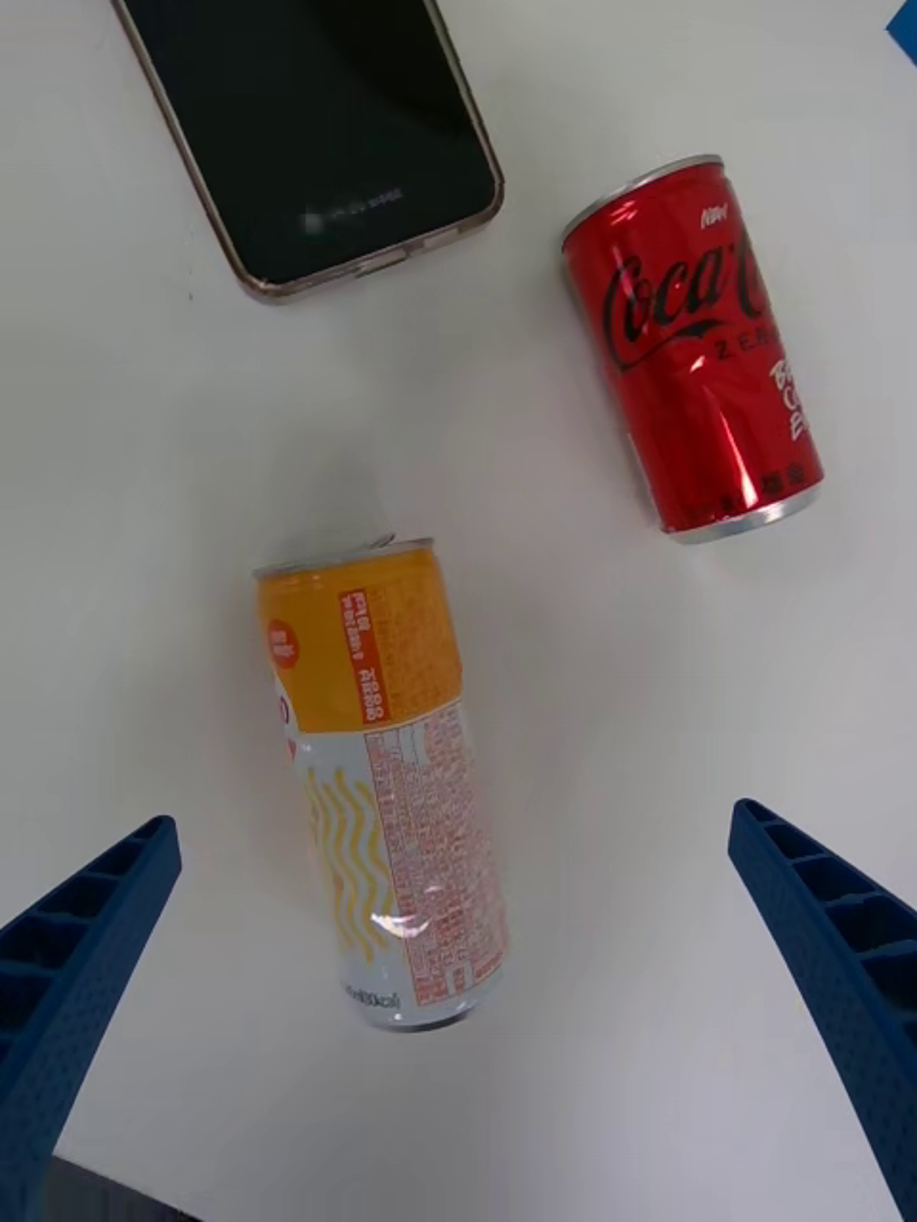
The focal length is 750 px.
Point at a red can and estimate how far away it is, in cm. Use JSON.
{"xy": [702, 354], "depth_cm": 21.4}
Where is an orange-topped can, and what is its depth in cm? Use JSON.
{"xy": [383, 793], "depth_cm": 19.3}
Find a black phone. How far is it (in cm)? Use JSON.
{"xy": [316, 134], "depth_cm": 19.4}
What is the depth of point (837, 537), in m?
0.285
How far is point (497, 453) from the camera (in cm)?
25.0
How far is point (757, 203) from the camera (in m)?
0.270
